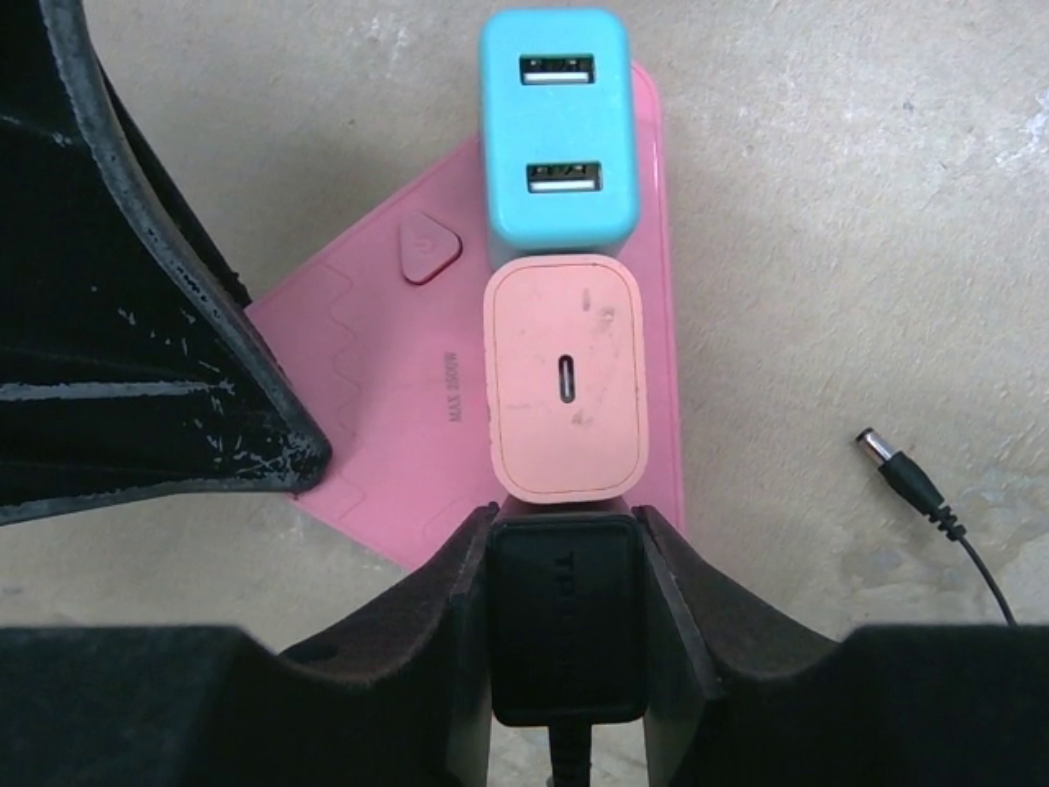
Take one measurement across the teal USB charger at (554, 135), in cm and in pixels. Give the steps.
Physical span ≈ 2.5 cm
Opposite edges: (482, 140), (634, 130)
Span in pixels = √((634 − 482)² + (140 − 130)²) = 152 px
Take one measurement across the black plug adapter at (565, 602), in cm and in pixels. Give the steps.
Physical span ≈ 3.5 cm
Opposite edges: (562, 514), (570, 723)
Span in pixels = √((570 − 562)² + (723 − 514)²) = 209 px
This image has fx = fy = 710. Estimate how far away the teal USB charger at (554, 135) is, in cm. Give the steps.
Depth = focal length × physical span ÷ span in pixels = 710 × 2.5 ÷ 152 = 11.7 cm
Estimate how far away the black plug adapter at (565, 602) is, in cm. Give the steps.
Depth = focal length × physical span ÷ span in pixels = 710 × 3.5 ÷ 209 = 11.9 cm
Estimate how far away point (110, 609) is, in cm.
21.4
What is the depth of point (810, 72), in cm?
18.9
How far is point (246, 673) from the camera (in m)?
0.041
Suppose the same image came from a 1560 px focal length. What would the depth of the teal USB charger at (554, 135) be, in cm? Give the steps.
Depth = focal length × physical span ÷ span in pixels = 1560 × 2.5 ÷ 152 = 25.7 cm
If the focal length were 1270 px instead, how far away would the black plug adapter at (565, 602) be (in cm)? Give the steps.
Depth = focal length × physical span ÷ span in pixels = 1270 × 3.5 ÷ 209 = 21.3 cm
